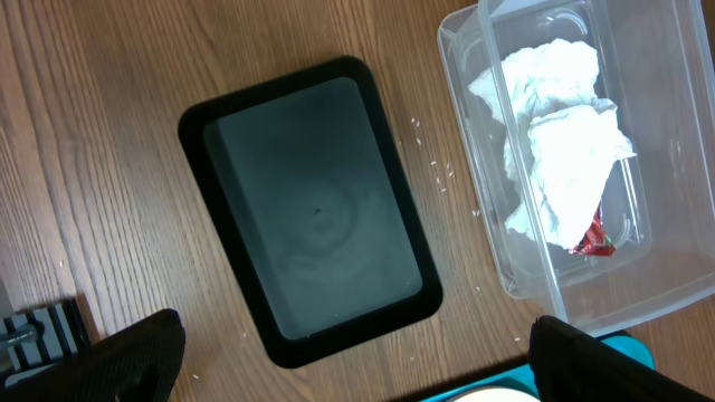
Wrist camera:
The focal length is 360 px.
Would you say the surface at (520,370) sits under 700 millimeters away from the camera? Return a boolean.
true
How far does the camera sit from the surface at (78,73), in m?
0.349 meters.
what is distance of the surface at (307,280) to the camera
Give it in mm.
394 millimeters from the camera.
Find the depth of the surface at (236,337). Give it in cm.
The camera is 39.2 centimeters from the surface at (236,337).
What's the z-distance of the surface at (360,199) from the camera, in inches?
Roughly 15.4 inches from the viewpoint.
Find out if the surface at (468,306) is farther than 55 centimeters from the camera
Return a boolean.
false
